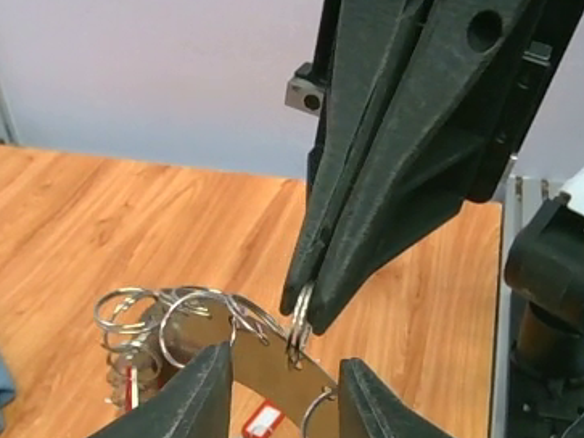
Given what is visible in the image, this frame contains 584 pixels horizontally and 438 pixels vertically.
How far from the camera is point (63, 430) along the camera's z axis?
48.2cm

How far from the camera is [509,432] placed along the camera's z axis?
464 mm

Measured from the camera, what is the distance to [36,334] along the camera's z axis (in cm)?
57.5

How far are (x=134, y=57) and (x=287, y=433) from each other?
1.820ft

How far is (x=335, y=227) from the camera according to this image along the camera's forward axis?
154 millimetres

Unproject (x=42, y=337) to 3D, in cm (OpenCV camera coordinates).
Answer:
(-23.2, 10.9, 57.1)

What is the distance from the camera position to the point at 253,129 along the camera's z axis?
0.838 metres

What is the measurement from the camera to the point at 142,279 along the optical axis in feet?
2.095

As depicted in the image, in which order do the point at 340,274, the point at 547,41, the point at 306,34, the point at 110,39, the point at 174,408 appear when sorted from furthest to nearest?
1. the point at 110,39
2. the point at 306,34
3. the point at 547,41
4. the point at 340,274
5. the point at 174,408

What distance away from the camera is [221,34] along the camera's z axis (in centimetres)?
78.2

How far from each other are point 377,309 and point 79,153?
0.494m

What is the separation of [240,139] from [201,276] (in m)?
0.270

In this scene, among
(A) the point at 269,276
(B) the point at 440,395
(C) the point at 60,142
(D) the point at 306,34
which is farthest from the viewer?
(C) the point at 60,142

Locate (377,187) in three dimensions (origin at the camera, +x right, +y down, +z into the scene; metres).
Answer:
(0.020, -0.007, 0.152)

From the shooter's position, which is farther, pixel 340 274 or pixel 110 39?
pixel 110 39

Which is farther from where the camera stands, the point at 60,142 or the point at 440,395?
the point at 60,142

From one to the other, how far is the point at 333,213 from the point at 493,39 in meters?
0.055

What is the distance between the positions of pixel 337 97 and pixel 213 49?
26.38 inches

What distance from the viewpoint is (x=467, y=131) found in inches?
7.33

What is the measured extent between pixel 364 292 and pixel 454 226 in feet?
0.508

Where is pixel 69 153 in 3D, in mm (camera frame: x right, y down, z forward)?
(-304, -88, 868)

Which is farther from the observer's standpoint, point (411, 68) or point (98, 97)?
point (98, 97)

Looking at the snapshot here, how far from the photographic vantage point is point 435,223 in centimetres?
19.3
